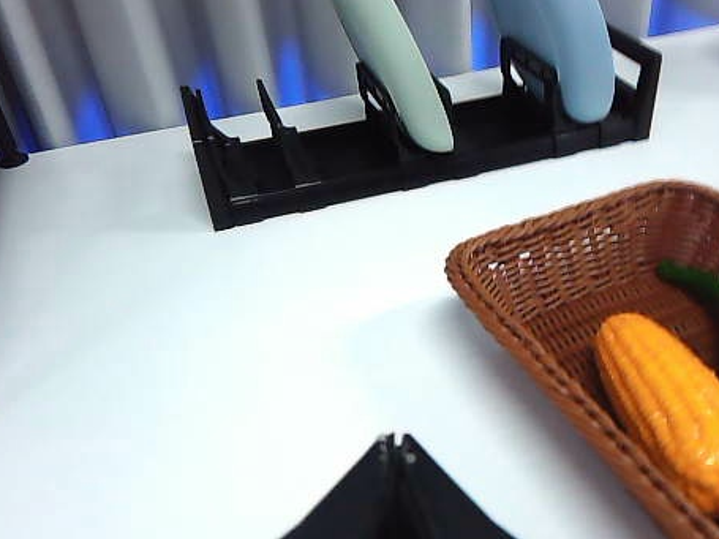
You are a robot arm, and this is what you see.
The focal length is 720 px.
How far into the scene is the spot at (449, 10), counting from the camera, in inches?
~31.7 in
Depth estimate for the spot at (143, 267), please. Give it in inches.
~22.4 in
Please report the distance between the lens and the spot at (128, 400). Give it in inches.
~17.6 in
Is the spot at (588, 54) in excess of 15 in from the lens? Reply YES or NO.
YES
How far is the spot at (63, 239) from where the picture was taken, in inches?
~24.1 in
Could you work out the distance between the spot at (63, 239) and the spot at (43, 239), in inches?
~0.7 in
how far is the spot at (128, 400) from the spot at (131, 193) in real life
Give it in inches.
~10.8 in
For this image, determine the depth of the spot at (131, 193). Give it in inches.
~26.3 in
